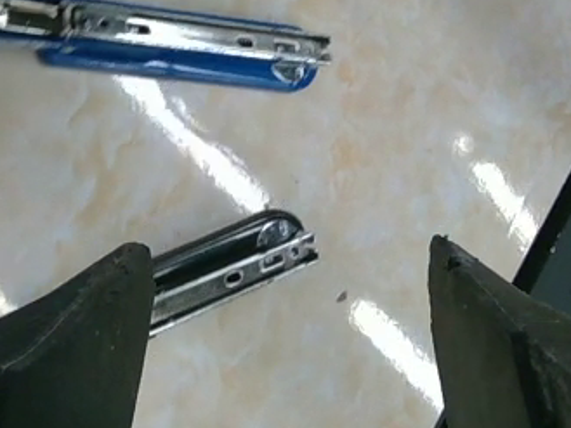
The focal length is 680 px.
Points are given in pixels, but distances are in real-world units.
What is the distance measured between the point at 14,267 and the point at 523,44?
15.17 inches

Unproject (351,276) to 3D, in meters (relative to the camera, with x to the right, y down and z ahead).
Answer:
(0.039, 0.037, 0.410)

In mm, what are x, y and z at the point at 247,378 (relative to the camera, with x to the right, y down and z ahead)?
(-21, 88, 371)

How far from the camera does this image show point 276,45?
340 mm

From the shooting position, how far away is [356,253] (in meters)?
0.411

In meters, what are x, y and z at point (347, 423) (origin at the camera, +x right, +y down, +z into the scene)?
(0.037, 0.125, 0.412)

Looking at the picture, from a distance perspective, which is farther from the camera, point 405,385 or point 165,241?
point 405,385

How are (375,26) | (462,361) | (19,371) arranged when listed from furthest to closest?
(375,26) > (462,361) > (19,371)

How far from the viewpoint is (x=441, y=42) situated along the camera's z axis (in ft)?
1.465

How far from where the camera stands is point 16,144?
0.978ft

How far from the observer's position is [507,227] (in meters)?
0.491

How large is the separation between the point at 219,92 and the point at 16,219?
0.120 meters

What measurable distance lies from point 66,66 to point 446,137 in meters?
0.255

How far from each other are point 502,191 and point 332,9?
18.9cm

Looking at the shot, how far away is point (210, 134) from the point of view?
1.156 feet

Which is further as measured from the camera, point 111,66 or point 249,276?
point 249,276

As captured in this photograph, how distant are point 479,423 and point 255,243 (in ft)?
0.837

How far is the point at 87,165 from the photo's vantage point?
1.038 feet

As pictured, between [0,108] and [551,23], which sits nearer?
[0,108]

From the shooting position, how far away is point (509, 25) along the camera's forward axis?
1.595ft

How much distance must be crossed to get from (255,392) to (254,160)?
126 millimetres

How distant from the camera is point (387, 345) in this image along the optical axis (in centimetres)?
42.9

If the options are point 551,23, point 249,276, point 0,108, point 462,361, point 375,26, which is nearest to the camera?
point 462,361
